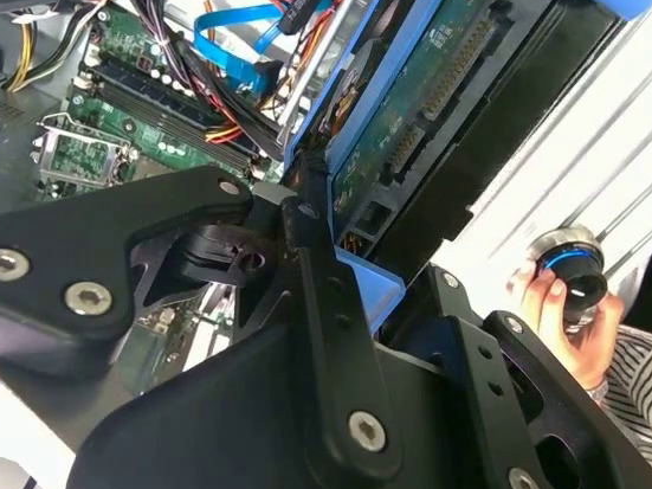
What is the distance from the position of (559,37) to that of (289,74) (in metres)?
0.234

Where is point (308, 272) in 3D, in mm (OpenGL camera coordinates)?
(-3, -5, -89)

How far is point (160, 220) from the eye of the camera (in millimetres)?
86

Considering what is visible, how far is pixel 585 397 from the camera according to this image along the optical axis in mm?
100

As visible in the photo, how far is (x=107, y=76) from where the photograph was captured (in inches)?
13.09

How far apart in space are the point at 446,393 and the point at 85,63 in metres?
0.353

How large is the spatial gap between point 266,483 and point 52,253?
4.4 centimetres

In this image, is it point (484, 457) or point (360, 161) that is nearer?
point (484, 457)

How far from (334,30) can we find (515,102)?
14.0cm

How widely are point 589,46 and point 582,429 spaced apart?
0.251 feet

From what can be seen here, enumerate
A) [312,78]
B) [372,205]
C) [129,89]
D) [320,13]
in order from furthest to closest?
[129,89] > [320,13] > [312,78] > [372,205]

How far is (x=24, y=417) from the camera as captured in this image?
0.198 ft

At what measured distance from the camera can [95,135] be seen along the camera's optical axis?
375mm

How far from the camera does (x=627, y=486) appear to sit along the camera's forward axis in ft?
0.266

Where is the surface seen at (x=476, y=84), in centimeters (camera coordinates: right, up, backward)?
(3.3, 3.5, -10.1)

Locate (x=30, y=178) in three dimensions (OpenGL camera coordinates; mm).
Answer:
(-249, 56, -387)

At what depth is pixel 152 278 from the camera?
0.305 feet

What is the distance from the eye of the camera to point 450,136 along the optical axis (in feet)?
0.352

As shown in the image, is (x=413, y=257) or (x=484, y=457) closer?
(x=484, y=457)

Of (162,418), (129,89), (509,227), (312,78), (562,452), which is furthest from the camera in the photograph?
(509,227)

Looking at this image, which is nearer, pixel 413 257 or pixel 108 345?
pixel 108 345

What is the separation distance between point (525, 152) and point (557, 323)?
0.155 metres

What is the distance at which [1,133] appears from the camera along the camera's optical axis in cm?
31.4
